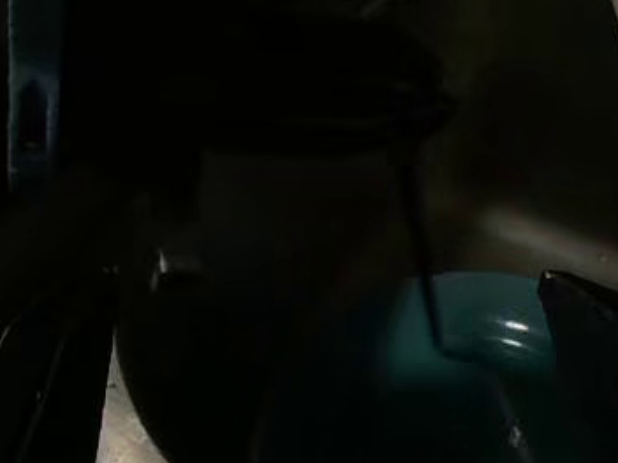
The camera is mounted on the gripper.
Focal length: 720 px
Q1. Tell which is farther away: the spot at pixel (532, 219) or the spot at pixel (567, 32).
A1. The spot at pixel (532, 219).

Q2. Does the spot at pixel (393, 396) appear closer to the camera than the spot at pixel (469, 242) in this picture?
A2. Yes.

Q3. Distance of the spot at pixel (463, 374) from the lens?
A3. 395 millimeters.

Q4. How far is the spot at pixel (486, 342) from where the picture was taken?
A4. 404 millimeters.

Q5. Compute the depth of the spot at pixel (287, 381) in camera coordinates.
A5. 391 millimeters.

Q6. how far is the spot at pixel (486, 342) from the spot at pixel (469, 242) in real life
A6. 110 millimeters.

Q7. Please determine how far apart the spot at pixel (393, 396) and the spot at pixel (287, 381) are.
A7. 58 millimeters.

